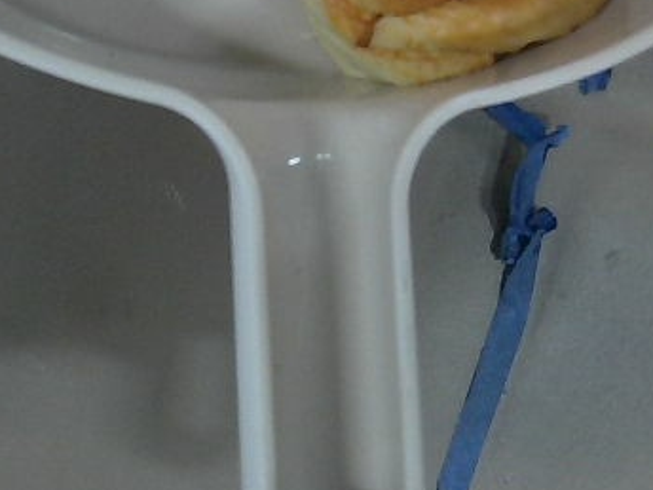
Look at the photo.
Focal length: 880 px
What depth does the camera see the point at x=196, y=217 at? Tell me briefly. Its depth is about 8.9 inches.
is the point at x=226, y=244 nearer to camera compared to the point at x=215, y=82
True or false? False
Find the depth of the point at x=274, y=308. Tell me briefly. The camera is 5.8 inches from the point at x=274, y=308.
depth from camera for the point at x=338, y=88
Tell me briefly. 7.3 inches, roughly.
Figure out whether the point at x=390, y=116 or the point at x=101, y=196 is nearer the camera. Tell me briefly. Pretty sure it's the point at x=390, y=116.
